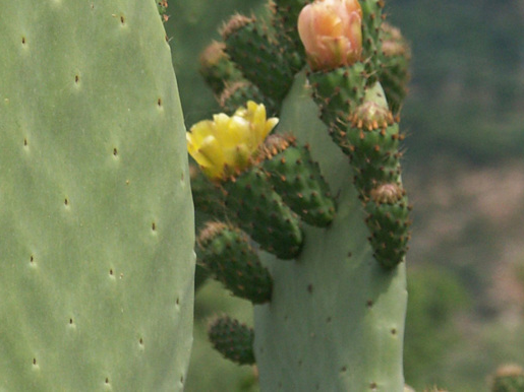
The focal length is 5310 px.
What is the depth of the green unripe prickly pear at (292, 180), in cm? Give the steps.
Edges: (269, 135), (326, 227)
Actual size ≈ 7.0 cm
Apparent size = √((326 − 269)² + (227 − 135)²) = 108 px
Depth = focal length × actual size ÷ apparent size = 5310 × 7.0 ÷ 108 = 344.2 cm
